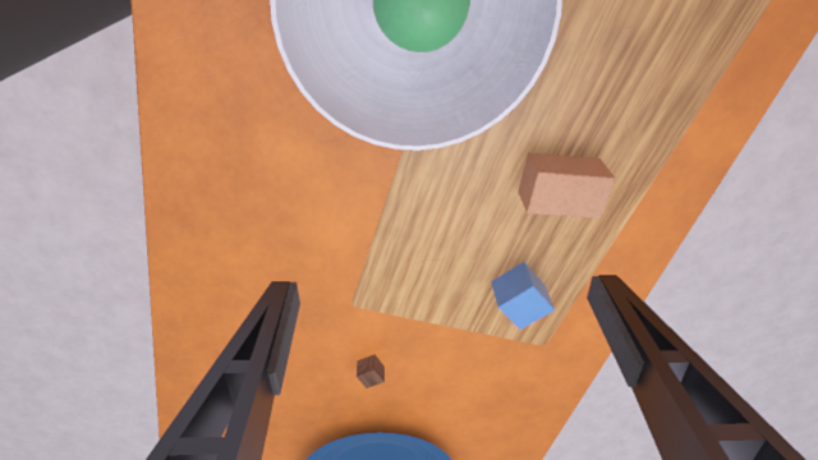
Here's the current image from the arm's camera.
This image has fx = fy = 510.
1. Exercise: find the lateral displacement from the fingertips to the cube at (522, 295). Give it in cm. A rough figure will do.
Roughly 11 cm to the right.
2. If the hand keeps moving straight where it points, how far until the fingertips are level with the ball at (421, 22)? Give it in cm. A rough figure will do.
Roughly 26 cm ahead of the tips.
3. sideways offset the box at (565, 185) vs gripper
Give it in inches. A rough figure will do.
5 in to the right, roughly.
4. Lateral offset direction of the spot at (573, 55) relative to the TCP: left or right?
The answer is right.
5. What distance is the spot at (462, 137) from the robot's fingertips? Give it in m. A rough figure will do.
I'd put it at 0.27 m.
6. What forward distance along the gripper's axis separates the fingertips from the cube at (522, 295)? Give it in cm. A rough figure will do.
29 cm or so.
